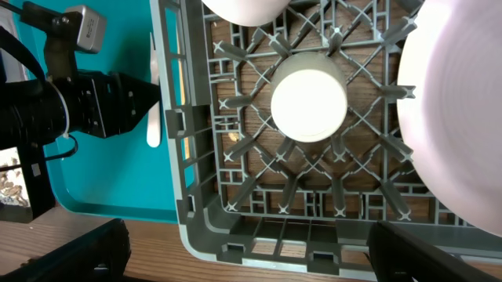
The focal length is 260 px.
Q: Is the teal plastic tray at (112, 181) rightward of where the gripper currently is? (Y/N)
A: N
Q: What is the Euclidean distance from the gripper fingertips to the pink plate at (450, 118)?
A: 25.8 cm
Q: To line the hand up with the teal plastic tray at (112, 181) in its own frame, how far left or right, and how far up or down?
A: 23.1 cm left; 16.9 cm down
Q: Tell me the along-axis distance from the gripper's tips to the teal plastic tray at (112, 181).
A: 28.4 cm
